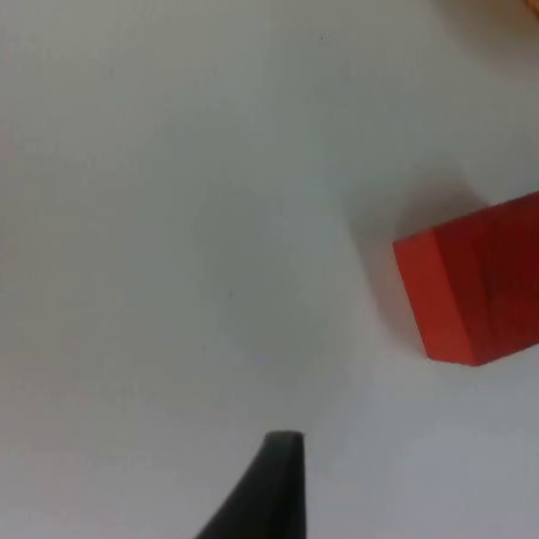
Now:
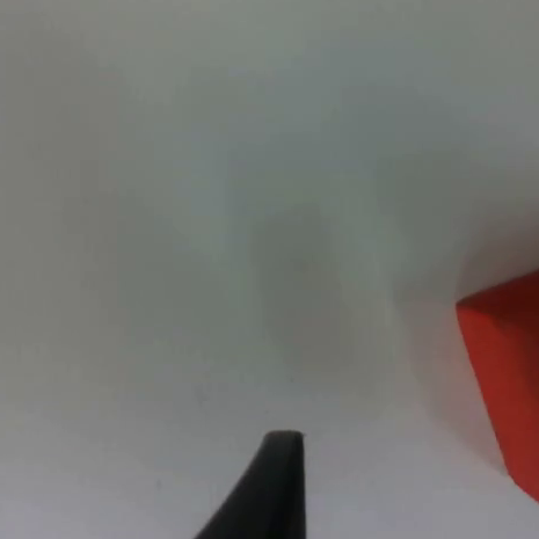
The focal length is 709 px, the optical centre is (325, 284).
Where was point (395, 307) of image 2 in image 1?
[354, 244]
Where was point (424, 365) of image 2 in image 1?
[372, 282]
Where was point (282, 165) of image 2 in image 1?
[284, 152]
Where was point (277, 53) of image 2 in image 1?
[283, 86]
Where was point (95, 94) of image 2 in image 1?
[173, 105]
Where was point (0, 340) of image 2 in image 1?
[108, 249]
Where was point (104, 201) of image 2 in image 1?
[175, 168]
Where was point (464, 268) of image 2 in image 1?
[397, 221]
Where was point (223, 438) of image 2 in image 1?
[243, 320]
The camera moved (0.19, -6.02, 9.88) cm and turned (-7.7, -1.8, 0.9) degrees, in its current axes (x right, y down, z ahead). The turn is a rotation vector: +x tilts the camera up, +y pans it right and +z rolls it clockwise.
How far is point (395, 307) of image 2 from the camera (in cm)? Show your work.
Same point in image 1: (354, 244)
Lens distortion: small
With the camera's turn undone = (354, 244) rotated by (7.7, 1.8, -0.9) degrees = (376, 146)
Shift in y = 146 - 307 = -161 px
Pixels from centre = 146 - 284 = -138 px
Depth = (focal length × move down - pixels from centre × move ahead) / shift = (709 × (-6.02) - (-138) × 9.88) / (-161) = (-4268.18 - (-1363.44)) / (-161) = -2904.74 / (-161) = 18.0 cm
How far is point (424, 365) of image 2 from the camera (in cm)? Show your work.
Same point in image 1: (372, 282)
Lens distortion: small
With the camera's turn undone = (372, 282) rotated by (7.7, 1.8, -0.9) degrees = (394, 185)
Shift in y = 185 - 365 = -180 px
Pixels from centre = 185 - 284 = -99 px
Depth = (focal length × move down - pixels from centre × move ahead) / shift = (709 × (-6.02) - (-99) × 9.88) / (-180) = (-4268.18 - (-978.12)) / (-180) = -3290.06 / (-180) = 18.3 cm
